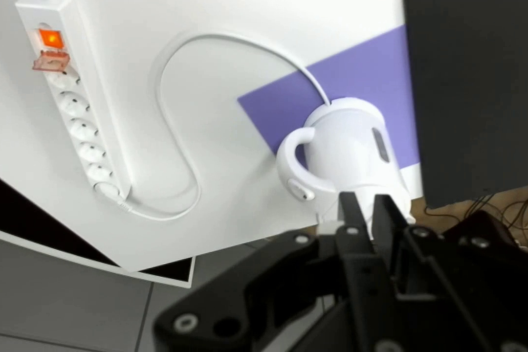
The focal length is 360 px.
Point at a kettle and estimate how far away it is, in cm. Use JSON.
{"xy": [349, 153], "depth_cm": 45.9}
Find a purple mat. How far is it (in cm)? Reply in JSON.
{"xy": [281, 114], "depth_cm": 55.5}
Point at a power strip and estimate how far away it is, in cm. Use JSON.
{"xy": [76, 108], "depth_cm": 49.3}
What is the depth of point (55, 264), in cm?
114.6
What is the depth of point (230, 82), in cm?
51.4
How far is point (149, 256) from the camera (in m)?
0.80
